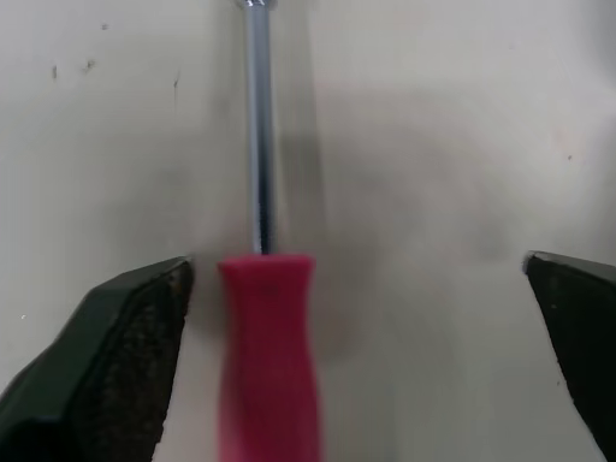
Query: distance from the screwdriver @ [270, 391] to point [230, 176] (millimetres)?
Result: 47 mm.
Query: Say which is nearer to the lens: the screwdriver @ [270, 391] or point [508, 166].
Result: The screwdriver @ [270, 391].
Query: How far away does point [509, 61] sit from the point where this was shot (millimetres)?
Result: 116 mm.
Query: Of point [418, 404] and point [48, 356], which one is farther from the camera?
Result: Point [418, 404].
